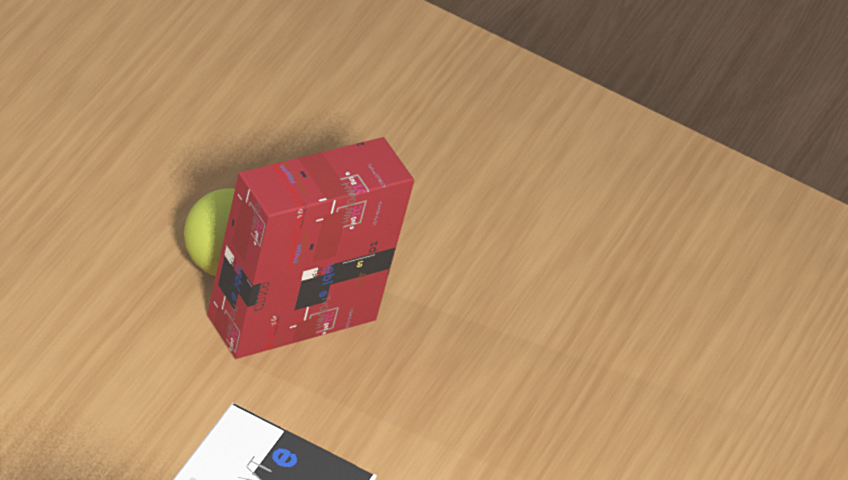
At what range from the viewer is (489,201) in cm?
155.2

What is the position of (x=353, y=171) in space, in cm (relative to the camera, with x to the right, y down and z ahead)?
(-3.0, -2.9, 141.7)

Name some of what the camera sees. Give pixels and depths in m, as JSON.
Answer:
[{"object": "box", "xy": [309, 246], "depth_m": 1.418}]

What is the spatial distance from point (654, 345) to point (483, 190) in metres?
0.115

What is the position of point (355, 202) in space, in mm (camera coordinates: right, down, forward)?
(-29, -16, 1412)

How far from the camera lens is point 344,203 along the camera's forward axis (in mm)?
1408

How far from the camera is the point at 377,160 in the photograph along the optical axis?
1.424m

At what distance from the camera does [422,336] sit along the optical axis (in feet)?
4.865

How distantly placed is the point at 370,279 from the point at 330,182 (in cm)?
6.6

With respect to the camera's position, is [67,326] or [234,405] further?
[67,326]

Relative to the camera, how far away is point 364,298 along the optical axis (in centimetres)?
146.6

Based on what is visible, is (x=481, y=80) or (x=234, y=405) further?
(x=481, y=80)

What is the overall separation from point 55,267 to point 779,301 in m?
0.336

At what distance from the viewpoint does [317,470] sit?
114.7cm

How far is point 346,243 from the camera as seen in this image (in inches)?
56.28

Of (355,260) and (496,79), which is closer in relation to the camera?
(355,260)

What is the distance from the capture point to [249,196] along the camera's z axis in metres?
1.399
